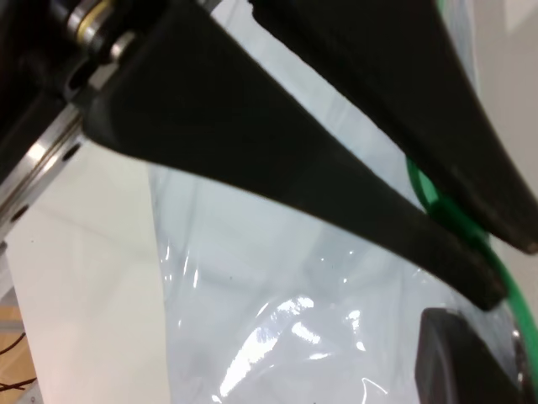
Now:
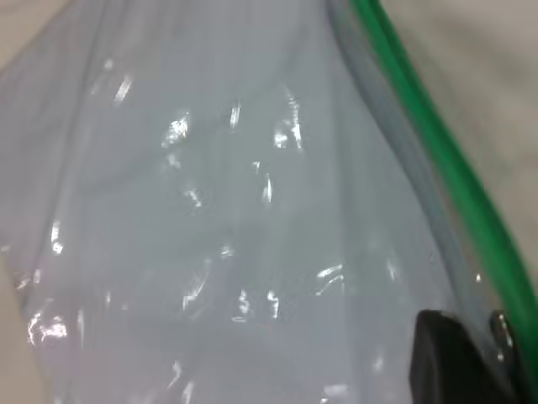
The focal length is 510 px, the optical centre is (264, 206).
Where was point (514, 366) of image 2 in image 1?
on the gripper
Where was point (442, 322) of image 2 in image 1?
on the gripper
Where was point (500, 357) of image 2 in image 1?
on the gripper
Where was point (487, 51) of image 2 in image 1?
out of view
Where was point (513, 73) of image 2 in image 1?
out of view
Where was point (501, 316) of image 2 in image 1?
on the gripper
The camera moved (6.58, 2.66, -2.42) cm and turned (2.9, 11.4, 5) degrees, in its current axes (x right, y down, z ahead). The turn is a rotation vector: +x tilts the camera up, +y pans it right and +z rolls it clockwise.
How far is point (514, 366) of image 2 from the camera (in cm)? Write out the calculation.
Match in image 1: it moves with the camera, so can't triangulate
Depth by eye ≈ 11.1 cm
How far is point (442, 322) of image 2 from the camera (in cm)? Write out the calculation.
Match in image 1: it moves with the camera, so can't triangulate
Depth by eye ≈ 11.5 cm
